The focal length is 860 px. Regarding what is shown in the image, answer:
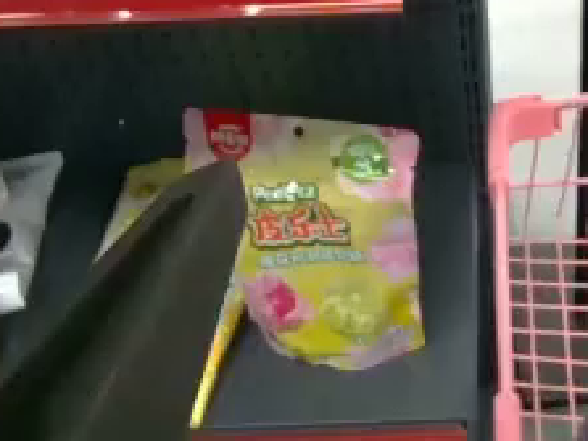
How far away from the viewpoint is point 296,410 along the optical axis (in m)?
0.684

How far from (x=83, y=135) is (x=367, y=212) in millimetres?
386

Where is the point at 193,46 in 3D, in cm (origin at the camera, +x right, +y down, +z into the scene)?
(-8.2, -15.0, 79.4)

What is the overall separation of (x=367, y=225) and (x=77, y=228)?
361 millimetres

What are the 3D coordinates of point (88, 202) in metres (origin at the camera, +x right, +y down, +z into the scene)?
(-0.187, -0.017, 0.896)

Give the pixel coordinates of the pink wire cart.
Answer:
(510,352)

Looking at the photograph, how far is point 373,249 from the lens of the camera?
619mm

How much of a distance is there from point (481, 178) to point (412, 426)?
0.262 meters

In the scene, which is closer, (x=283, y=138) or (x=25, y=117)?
(x=283, y=138)

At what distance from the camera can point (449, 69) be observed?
765mm

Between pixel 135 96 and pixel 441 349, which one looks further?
pixel 135 96

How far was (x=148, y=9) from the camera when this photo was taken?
37.9 cm

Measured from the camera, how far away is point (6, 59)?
841 millimetres

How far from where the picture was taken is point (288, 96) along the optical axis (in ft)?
2.667

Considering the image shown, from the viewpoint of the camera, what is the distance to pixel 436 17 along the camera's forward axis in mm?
725

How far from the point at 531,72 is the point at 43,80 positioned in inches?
40.27

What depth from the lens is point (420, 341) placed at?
0.692 m

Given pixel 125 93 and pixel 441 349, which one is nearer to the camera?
pixel 441 349
